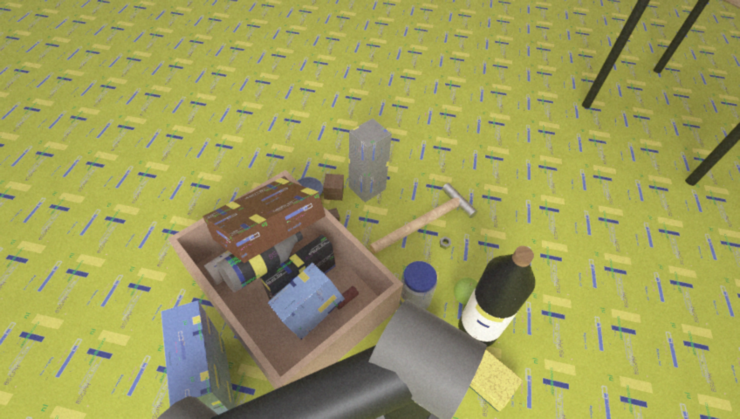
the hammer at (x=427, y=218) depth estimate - 109.1 cm
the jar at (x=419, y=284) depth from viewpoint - 88.6 cm
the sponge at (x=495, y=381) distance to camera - 84.4 cm
